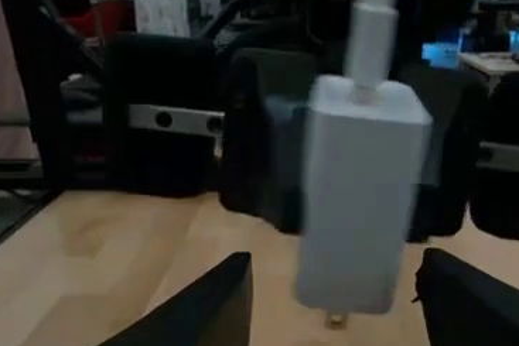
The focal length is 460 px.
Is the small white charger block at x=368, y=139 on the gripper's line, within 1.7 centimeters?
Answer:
No
